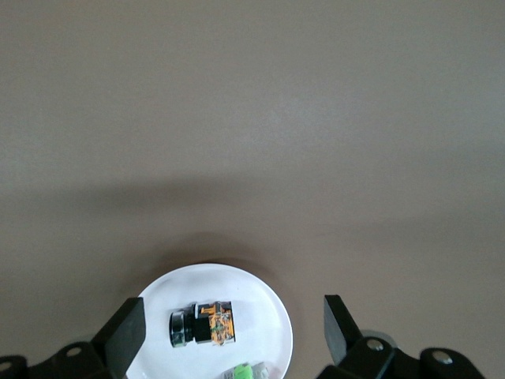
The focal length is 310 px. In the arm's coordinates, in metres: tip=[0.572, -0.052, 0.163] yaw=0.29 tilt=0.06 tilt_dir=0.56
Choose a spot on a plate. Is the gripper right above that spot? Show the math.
Plate: at (263, 332)
Spot straight below the gripper: (233, 229)
Offset right in the picture ≈ 0.033 m
Offset up in the picture ≈ -0.119 m
Picture right, in the arm's axes = (cos(yaw), sin(yaw)) = (cos(0.29), sin(0.29)) = (0.958, 0.286)
Picture up, in the arm's axes = (-sin(yaw), cos(yaw)) = (-0.286, 0.958)
Move = offset right × picture right + offset up × picture up = 0.033 × (0.958, 0.286) + (-0.119) × (-0.286, 0.958) = (0.066, -0.105) m
New position = tip + move = (0.572, -0.052) + (0.066, -0.105) = (0.638, -0.157) m
Length of the move = √(0.066² + (-0.105)²) = 0.124 m
Lined up (within 0.02 m)? 0.124 ≥ 0.02, so no
